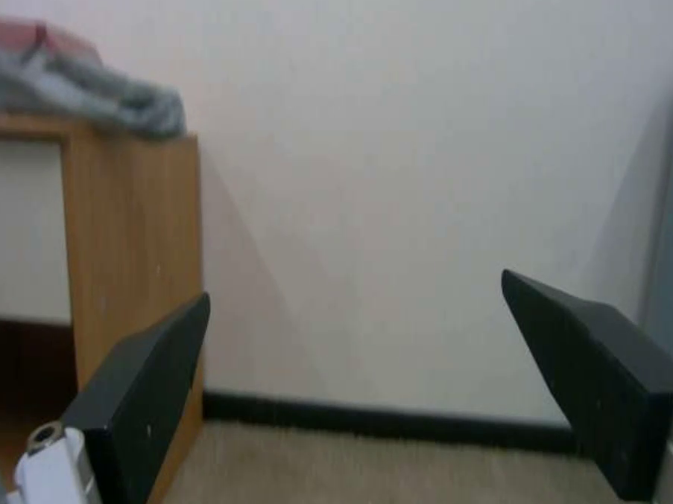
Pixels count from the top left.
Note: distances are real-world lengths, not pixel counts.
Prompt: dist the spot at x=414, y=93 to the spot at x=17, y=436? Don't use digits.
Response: seventy-nine centimetres

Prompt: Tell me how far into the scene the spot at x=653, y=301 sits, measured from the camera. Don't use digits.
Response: sixty-one centimetres

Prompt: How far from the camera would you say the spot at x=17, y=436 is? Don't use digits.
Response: fifty-eight centimetres

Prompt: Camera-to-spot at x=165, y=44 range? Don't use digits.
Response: sixty-five centimetres

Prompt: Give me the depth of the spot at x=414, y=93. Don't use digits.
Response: sixty-two centimetres

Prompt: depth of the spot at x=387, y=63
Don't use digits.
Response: sixty-two centimetres

